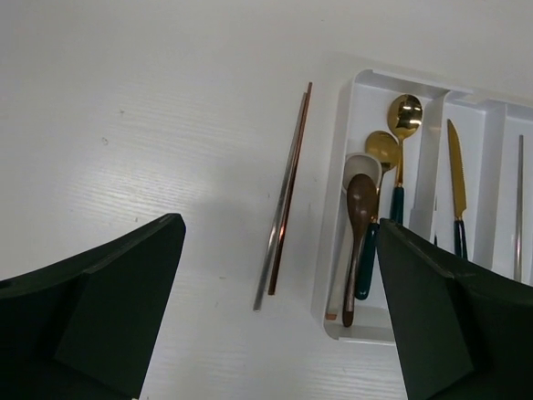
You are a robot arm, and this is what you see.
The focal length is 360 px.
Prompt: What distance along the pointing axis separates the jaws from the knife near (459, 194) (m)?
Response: 0.168 metres

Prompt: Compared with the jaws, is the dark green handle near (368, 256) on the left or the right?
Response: right

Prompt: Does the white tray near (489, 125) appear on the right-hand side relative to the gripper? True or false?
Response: true

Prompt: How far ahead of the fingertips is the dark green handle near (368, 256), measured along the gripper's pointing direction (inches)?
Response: 3.9 inches

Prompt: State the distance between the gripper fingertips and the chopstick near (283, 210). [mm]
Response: 226 millimetres

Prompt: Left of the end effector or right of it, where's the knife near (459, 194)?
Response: right

